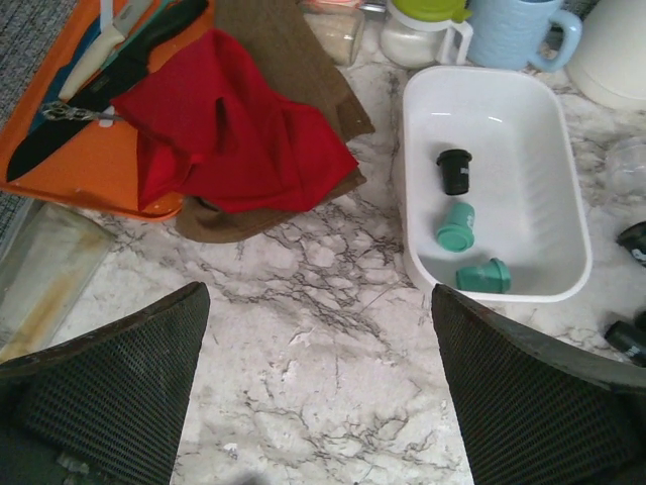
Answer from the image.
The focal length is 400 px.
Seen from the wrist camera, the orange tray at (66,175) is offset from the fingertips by 265 mm left.
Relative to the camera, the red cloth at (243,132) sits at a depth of 300 mm.
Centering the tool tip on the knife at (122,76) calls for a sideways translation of 226 mm left.
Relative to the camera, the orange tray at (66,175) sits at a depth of 415 mm.
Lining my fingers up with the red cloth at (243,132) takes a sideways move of 54 mm left.
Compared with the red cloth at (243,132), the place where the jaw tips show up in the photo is lower.
